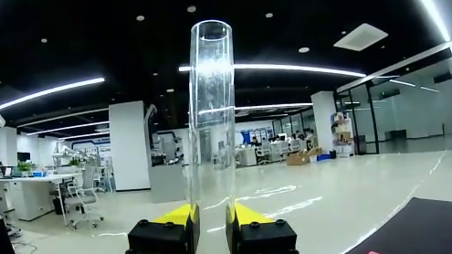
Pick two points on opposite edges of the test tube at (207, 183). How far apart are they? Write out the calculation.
Real size ≈ 2.3 cm
Edges: (190, 183), (234, 183)
Apparent size = 234 − 190 = 44 px
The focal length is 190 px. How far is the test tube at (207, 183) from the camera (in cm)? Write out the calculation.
Distance from the camera = focal length × real size ÷ apparent size = 190 × 2.3 ÷ 44 = 9.9 cm
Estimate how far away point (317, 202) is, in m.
2.47
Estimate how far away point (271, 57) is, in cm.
392.5
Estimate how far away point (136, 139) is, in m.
4.74
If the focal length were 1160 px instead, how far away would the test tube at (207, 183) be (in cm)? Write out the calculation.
Distance from the camera = focal length × real size ÷ apparent size = 1160 × 2.3 ÷ 44 = 60.6 cm
